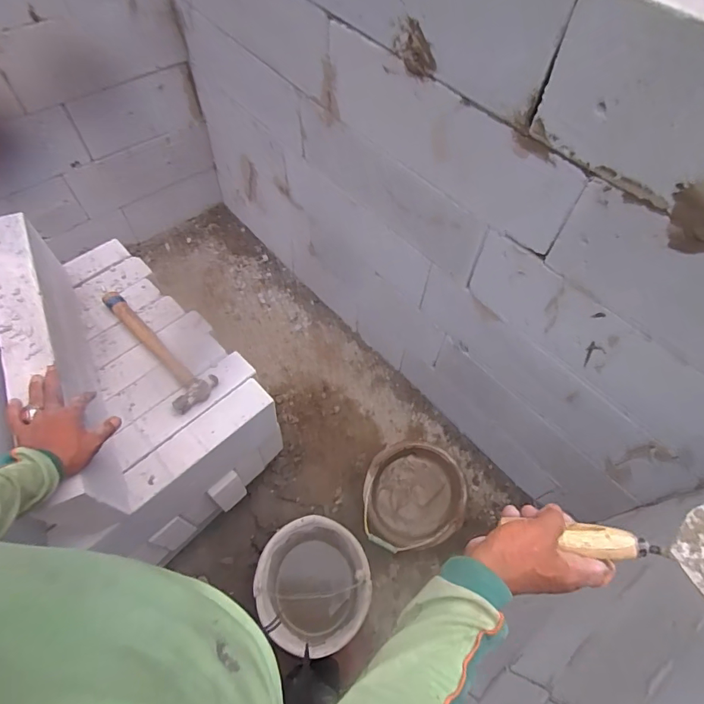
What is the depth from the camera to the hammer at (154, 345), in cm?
94.7
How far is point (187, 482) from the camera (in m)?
0.914
